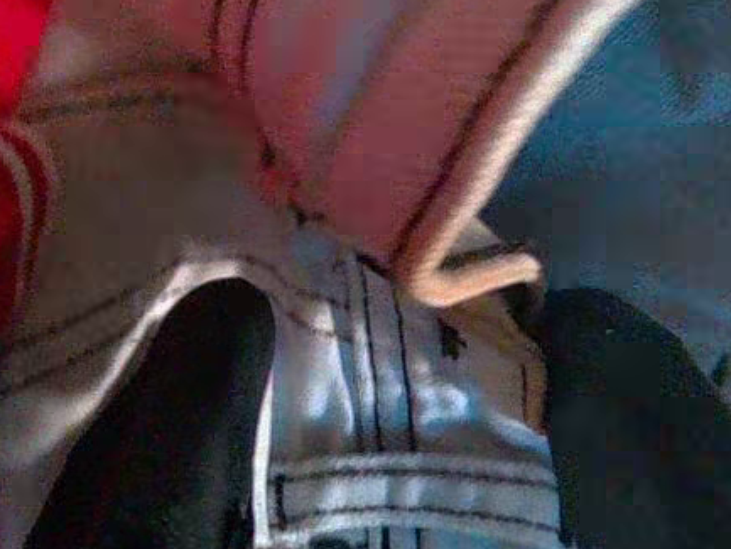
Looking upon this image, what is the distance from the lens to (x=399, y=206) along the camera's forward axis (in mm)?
68

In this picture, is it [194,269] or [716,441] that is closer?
[716,441]

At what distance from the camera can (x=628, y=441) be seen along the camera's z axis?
0.237ft

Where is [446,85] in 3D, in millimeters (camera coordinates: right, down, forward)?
(7, -17, 63)

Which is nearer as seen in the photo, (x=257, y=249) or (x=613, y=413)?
(x=613, y=413)

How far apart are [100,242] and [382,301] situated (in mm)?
47

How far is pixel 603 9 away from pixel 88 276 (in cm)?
8.3

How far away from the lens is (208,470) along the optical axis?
0.216 ft

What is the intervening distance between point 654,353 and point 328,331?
0.161 feet

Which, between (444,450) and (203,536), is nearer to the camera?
(203,536)

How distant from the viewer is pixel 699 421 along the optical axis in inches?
2.72

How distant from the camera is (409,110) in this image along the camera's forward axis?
0.214 ft

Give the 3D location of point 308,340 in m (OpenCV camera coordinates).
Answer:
(-0.009, 0.010, 0.108)

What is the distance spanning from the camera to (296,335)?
0.108 metres

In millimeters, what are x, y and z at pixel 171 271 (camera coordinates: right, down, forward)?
(-31, 0, 110)

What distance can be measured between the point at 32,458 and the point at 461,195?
7.2cm

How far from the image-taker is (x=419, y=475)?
0.104m

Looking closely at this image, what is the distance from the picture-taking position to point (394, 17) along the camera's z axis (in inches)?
2.66

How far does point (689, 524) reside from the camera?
0.209ft

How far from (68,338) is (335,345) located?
4.0 cm

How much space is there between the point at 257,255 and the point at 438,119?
0.055m
